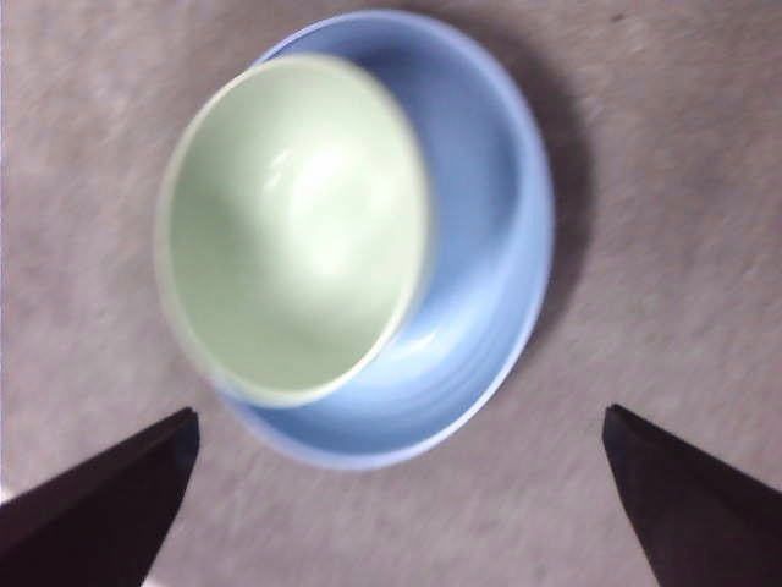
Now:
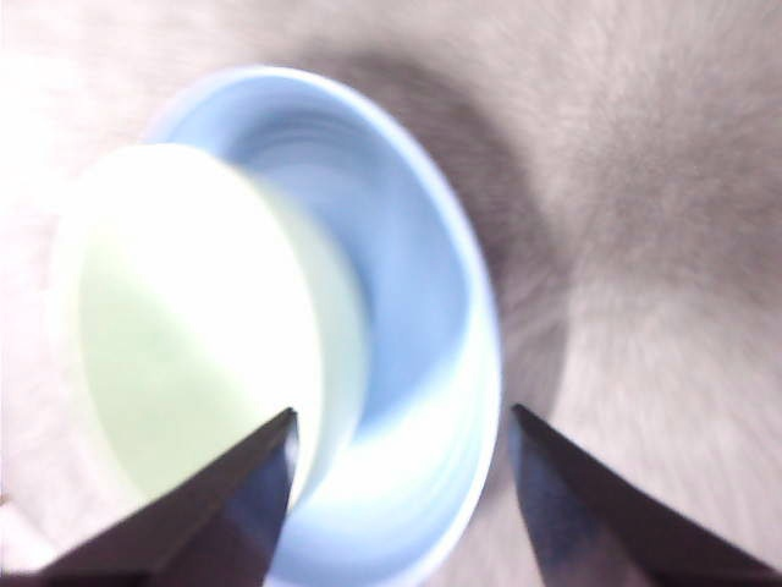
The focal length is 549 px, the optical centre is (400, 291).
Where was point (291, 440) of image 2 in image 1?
on the gripper
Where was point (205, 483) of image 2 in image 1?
on the gripper
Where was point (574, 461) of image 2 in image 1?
on the gripper
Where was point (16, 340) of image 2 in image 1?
out of view
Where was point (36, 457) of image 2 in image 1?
out of view
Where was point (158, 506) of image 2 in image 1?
on the gripper
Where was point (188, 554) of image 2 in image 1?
on the gripper
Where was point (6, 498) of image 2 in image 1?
out of view
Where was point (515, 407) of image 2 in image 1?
on the gripper
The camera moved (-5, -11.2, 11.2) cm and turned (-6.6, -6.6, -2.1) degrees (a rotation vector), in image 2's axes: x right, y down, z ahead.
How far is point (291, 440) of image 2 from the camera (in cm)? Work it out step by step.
Same point in image 1: it moves with the camera, so can't triangulate
Depth ≈ 11.6 cm
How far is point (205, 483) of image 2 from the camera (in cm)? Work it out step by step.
Same point in image 1: it moves with the camera, so can't triangulate
Depth ≈ 8.8 cm
